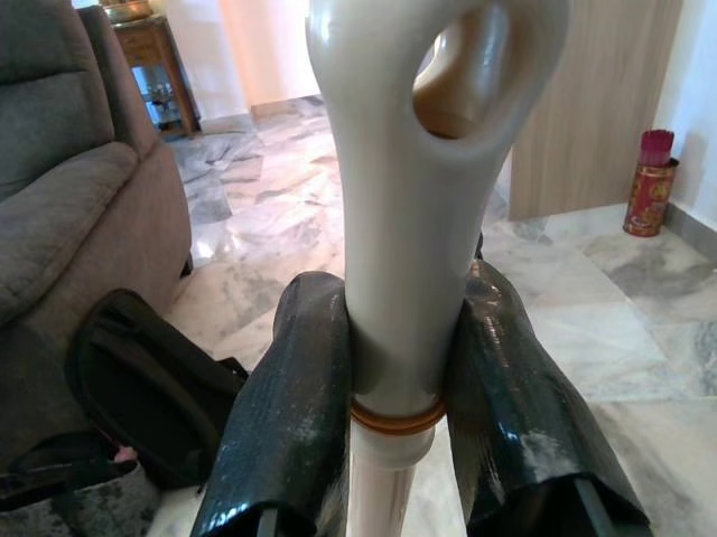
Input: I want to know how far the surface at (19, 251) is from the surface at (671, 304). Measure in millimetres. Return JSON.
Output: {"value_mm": 1438}
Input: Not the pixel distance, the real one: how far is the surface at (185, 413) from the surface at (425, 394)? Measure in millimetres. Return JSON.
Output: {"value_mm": 945}
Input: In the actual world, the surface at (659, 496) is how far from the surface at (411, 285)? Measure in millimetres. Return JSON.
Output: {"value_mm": 984}
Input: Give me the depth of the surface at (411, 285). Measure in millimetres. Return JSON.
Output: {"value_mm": 70}
